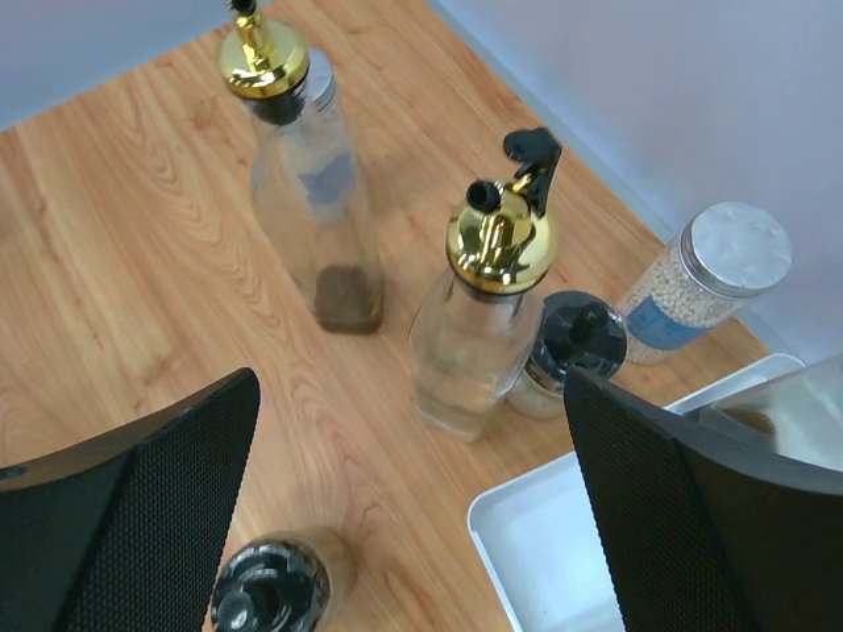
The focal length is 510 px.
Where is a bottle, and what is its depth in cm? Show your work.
Position in the image: (308, 191)
Opposite edges: (253, 178), (354, 154)
Size in pixels = √((354 − 253)² + (178 − 154)²) = 104 px
Actual size ≈ 5.2 cm
Depth = focal length × actual size / size in pixels = 510 × 5.2 / 104 = 25.5 cm
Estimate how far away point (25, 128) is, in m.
0.513
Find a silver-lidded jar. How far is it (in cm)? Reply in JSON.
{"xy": [730, 256], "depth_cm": 28.1}
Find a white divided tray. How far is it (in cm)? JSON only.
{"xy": [531, 526], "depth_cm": 36.6}
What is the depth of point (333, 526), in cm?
37.3
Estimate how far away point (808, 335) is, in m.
0.404
